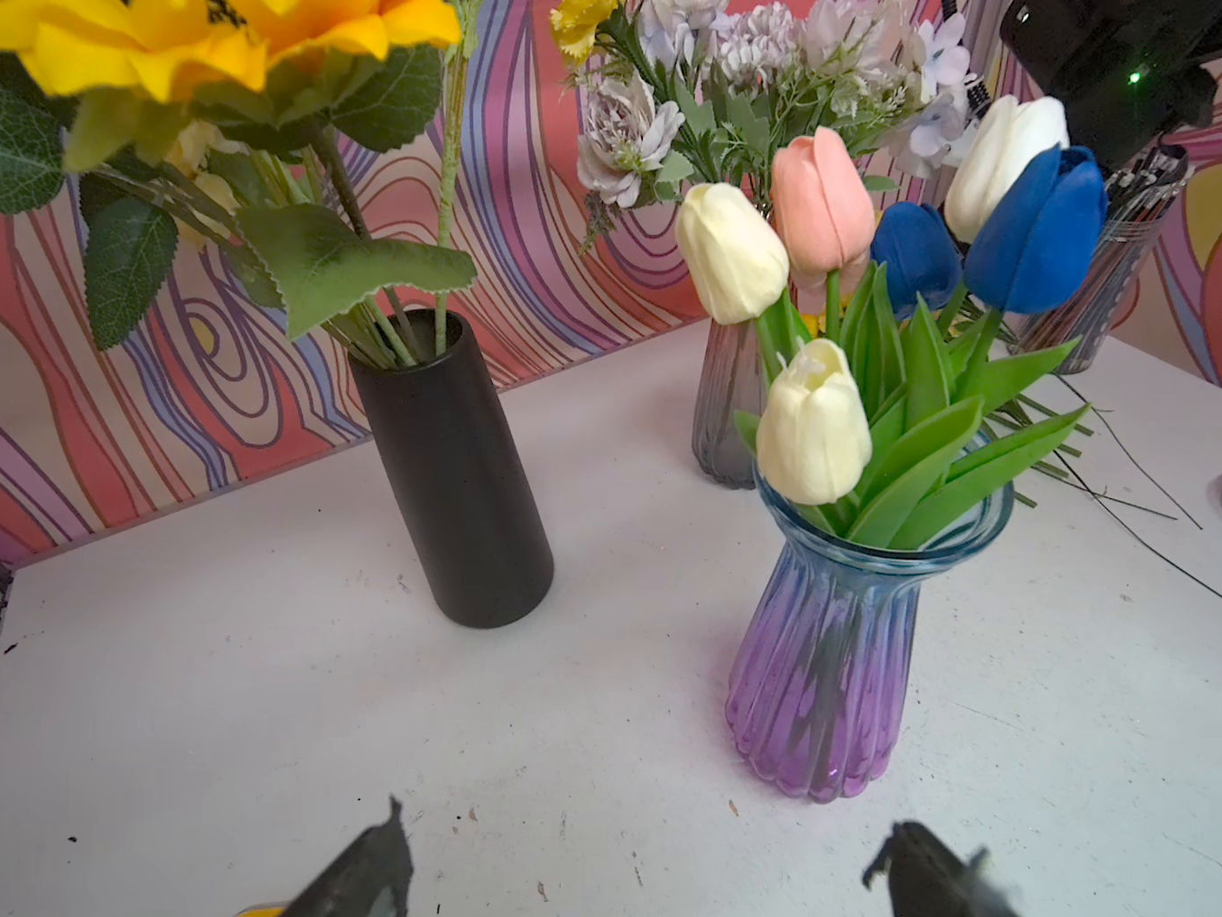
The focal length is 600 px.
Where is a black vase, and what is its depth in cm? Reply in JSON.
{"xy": [437, 419], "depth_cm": 34.2}
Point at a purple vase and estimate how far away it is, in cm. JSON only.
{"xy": [828, 641], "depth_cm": 27.9}
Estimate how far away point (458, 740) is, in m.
0.405
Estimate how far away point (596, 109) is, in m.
0.358
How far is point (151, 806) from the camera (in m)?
0.389
